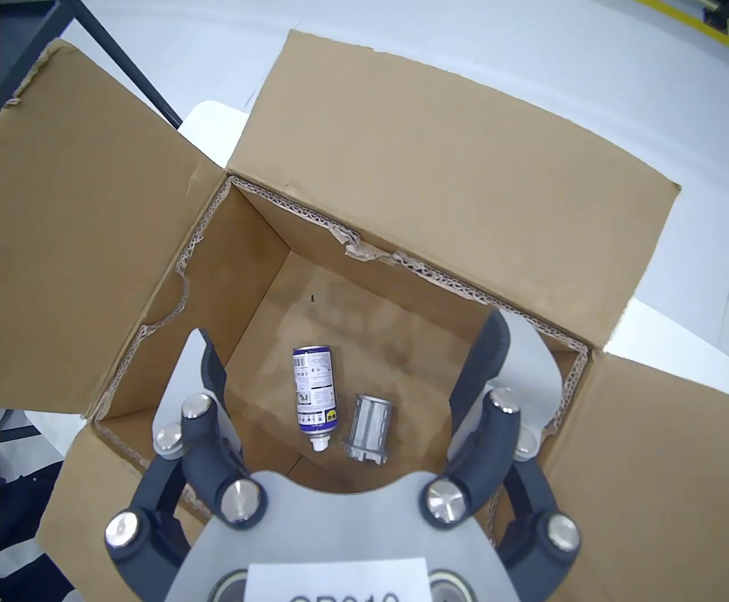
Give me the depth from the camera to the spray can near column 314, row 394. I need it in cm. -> 30.1 centimetres
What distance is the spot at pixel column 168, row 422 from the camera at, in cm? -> 7.9 centimetres
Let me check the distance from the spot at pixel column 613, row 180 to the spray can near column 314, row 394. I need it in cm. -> 31.2 centimetres
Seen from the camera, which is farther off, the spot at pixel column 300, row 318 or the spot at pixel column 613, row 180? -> The spot at pixel column 300, row 318
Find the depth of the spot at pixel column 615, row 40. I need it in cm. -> 105.1 centimetres
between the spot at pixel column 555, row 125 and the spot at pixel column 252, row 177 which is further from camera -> The spot at pixel column 252, row 177
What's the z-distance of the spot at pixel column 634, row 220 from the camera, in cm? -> 16.8 centimetres
